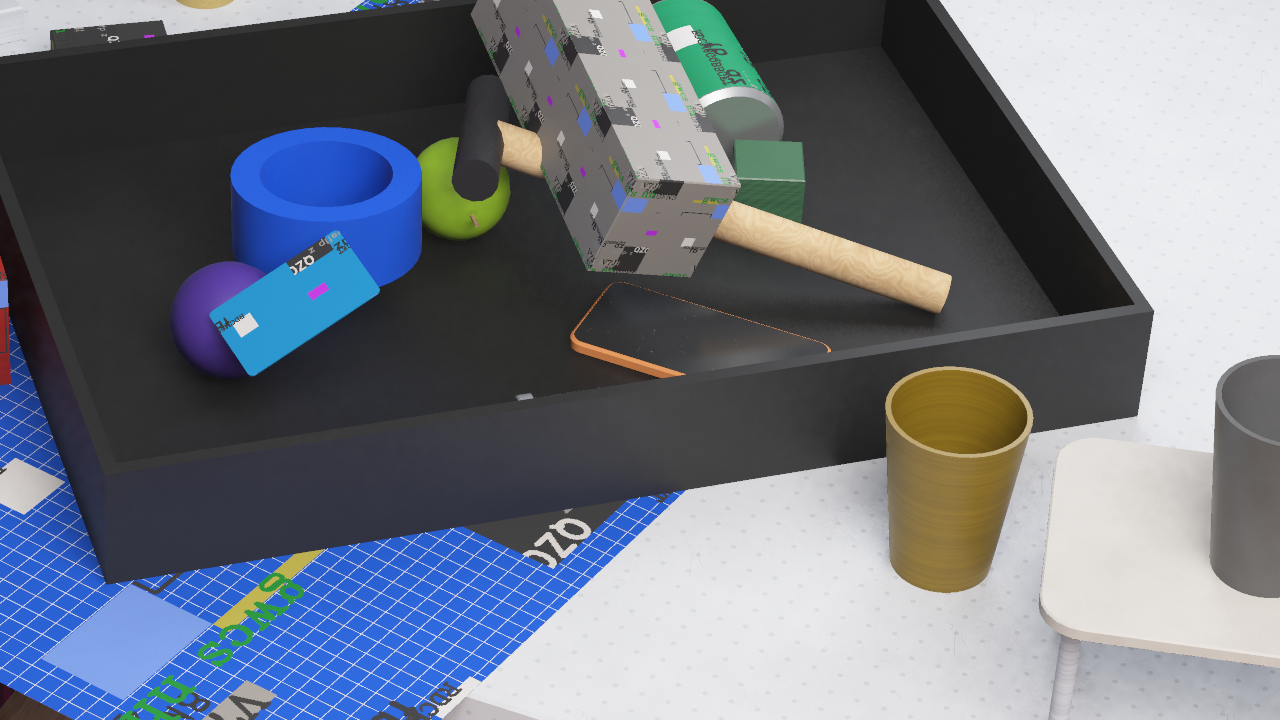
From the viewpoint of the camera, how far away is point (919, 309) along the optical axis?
8.567 ft

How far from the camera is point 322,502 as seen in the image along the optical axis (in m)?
2.39

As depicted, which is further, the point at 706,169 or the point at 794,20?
the point at 794,20

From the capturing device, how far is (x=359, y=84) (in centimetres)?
272.2

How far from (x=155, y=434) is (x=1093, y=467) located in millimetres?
529

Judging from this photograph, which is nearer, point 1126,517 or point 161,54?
point 1126,517

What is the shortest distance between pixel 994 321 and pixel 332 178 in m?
0.40

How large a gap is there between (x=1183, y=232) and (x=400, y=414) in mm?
513

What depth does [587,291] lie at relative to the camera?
2.61 meters

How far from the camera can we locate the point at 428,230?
2.62 metres

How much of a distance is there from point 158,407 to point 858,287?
41.5 centimetres

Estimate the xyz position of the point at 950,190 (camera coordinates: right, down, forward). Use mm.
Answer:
(189, -103, 2711)

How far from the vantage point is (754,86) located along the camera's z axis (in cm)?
266.3

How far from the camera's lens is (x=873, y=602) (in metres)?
2.40

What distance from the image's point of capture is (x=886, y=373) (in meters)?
2.46

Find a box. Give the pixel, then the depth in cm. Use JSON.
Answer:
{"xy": [613, 129], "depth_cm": 248.9}

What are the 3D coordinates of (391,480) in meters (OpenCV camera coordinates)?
(-0.133, 0.065, 2.396)

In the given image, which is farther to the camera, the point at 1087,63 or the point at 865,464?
the point at 1087,63
